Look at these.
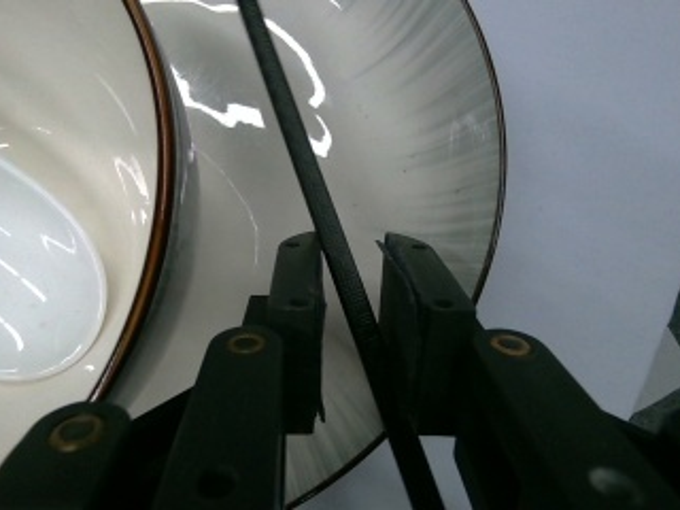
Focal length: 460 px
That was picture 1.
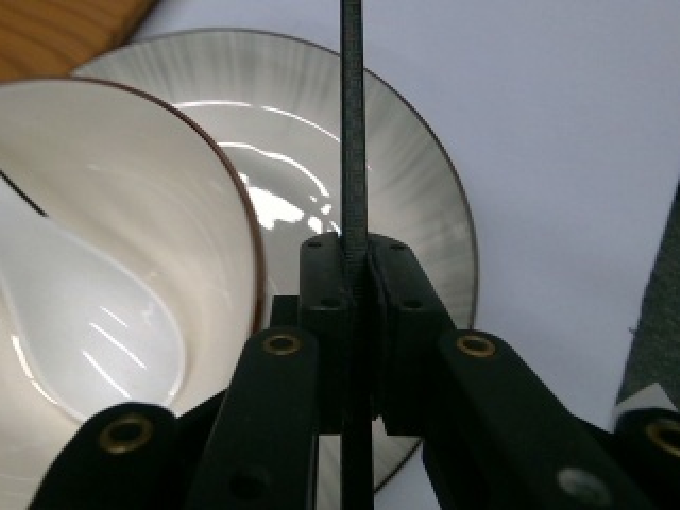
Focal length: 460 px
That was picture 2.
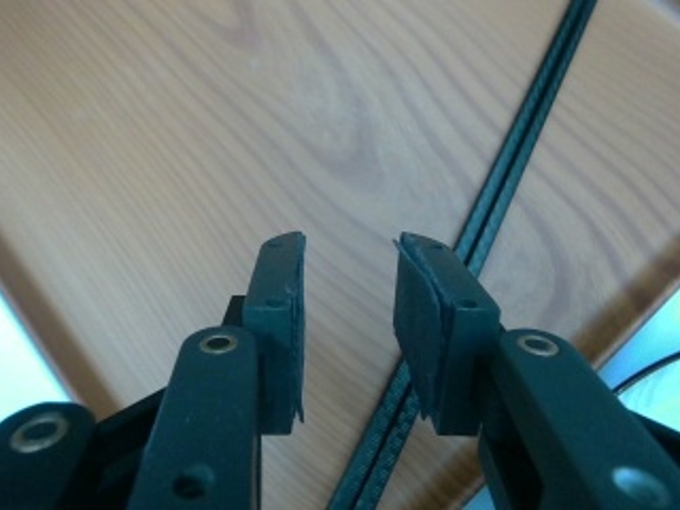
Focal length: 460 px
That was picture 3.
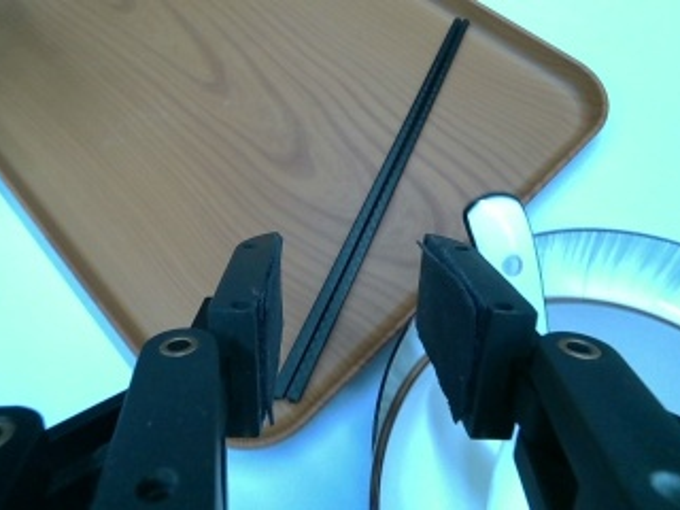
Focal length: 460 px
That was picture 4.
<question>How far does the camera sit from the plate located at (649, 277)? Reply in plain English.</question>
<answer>The camera is 0.198 metres from the plate located at (649, 277).</answer>
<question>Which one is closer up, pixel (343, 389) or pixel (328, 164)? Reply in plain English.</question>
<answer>The nearer one is pixel (343, 389).</answer>
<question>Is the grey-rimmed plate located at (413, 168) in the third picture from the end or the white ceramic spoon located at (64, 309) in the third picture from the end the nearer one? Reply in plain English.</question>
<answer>It's the white ceramic spoon.</answer>
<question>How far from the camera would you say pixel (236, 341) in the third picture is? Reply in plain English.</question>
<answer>Pixel (236, 341) in the third picture sits about 0.071 metres away.</answer>
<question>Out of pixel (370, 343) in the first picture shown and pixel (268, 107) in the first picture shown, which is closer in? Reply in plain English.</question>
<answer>Looks like pixel (370, 343) in the first picture shown.</answer>
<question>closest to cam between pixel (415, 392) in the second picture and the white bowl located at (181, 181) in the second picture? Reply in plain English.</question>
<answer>Pixel (415, 392) in the second picture is nearer.</answer>
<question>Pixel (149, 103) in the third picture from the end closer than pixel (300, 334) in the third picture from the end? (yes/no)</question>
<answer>no</answer>
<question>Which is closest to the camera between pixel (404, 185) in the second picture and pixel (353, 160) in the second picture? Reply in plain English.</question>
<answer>Closer: pixel (353, 160) in the second picture</answer>
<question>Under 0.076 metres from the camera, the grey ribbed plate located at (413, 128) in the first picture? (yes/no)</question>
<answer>no</answer>
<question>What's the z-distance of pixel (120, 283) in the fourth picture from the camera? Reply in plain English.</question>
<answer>I'd estimate 0.216 metres.</answer>
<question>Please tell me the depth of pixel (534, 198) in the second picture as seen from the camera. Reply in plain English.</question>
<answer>Looks like 0.190 metres.</answer>
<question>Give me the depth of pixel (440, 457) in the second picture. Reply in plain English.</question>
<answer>0.072 metres or so.</answer>
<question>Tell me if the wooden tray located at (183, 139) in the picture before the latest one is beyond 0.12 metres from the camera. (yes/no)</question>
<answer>yes</answer>
